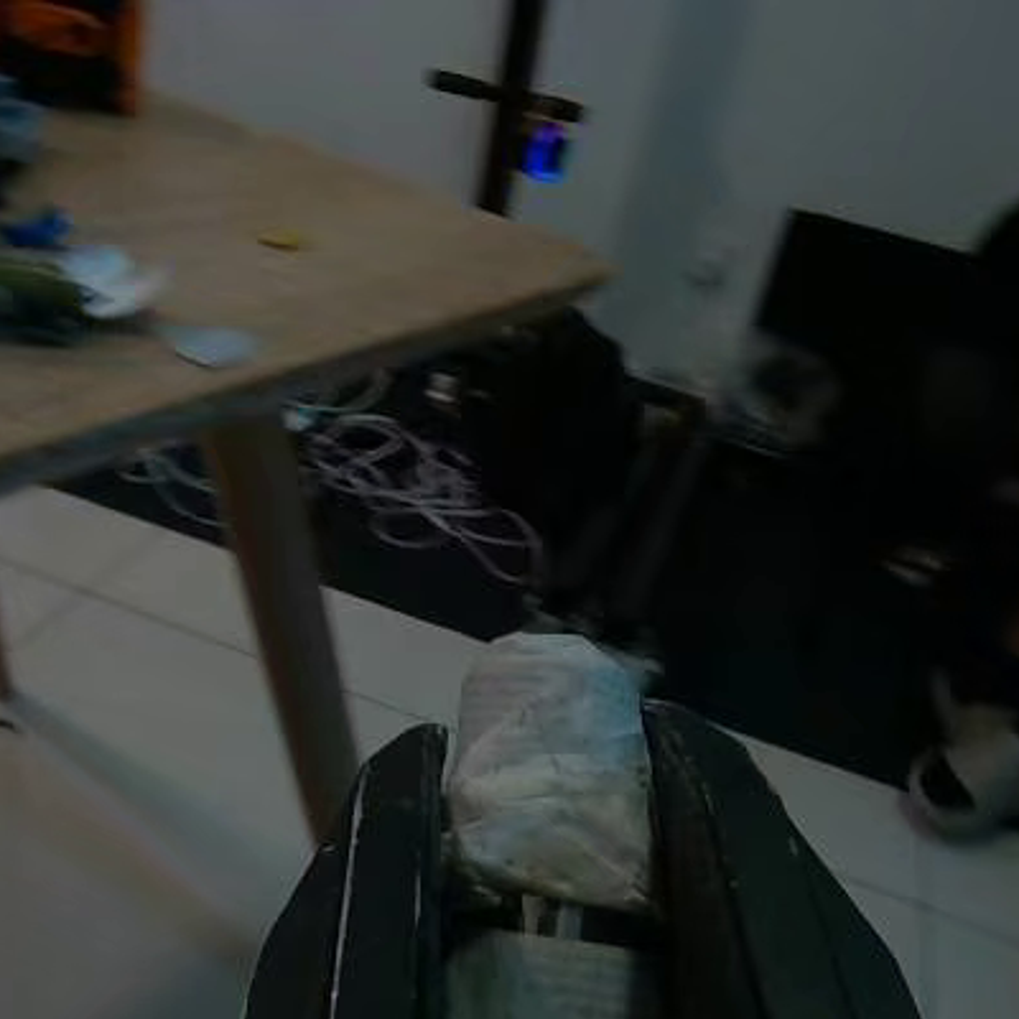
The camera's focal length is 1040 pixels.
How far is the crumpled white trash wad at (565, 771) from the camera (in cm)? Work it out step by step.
Actual size ≈ 1.9 cm
Edges: (447, 771), (650, 771)
Apparent size = 650 - 447 = 203 px
Distance from the camera = focal length · actual size / apparent size = 1040 · 1.9 / 203 = 9.7 cm
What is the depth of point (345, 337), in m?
0.43
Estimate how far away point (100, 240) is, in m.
0.47
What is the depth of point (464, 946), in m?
0.08
